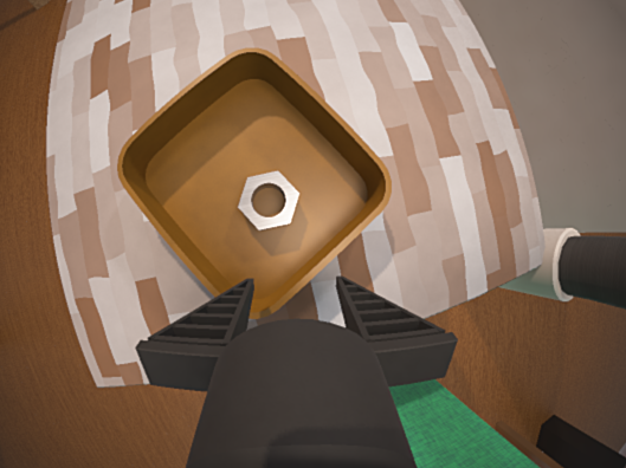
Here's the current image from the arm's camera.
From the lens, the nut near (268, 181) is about 20 centimetres away.
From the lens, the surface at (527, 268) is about 26 centimetres away.
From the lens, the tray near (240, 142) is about 22 centimetres away.
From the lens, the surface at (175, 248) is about 17 centimetres away.
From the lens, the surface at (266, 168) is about 22 centimetres away.
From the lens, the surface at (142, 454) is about 83 centimetres away.
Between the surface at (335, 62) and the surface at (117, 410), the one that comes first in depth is the surface at (335, 62).
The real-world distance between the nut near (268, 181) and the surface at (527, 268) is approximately 29 centimetres.
